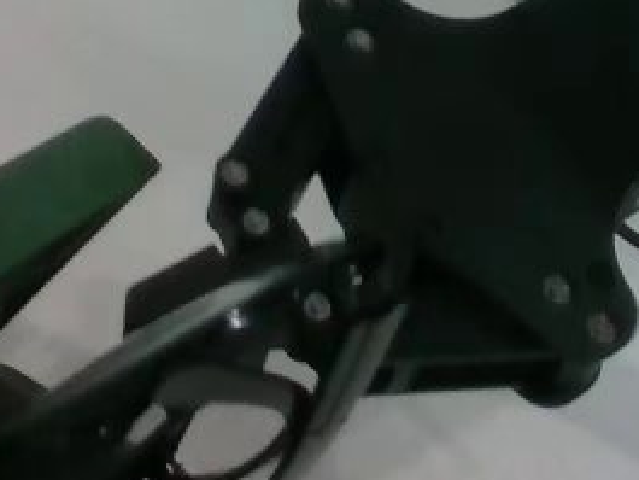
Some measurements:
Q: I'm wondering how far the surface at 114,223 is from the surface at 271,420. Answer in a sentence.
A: They're about 8.5 cm apart.
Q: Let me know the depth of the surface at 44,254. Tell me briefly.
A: Somewhere near 25.0 cm.
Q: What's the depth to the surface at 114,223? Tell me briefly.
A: Depth: 43.0 cm.
